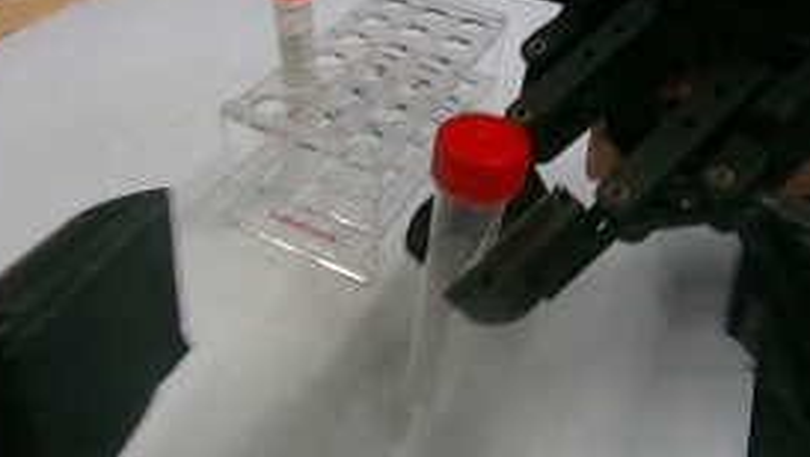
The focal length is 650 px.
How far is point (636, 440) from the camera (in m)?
0.25
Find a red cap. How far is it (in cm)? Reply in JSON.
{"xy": [479, 140], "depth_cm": 14.1}
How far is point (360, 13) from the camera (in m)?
0.35
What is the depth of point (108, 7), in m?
0.48
